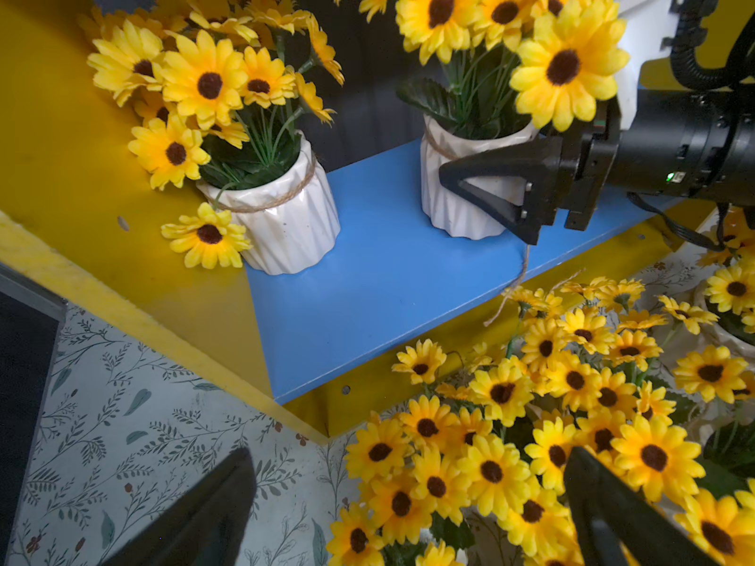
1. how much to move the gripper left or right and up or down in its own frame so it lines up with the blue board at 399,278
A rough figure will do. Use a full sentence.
Aligning the claw with the blue board at 399,278 in the tool frame takes 1 centimeter left and 3 centimeters down.
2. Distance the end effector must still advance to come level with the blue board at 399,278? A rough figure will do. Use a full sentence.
Only counting the approach direction, the blue board at 399,278 is forward of the fingertip plane by 17 centimeters.
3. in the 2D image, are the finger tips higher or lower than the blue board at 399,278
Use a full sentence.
In the 2D image, the finger tips appear lower than the blue board at 399,278.
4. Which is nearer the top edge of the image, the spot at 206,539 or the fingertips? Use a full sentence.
The fingertips are closer to the top edge than the spot at 206,539.
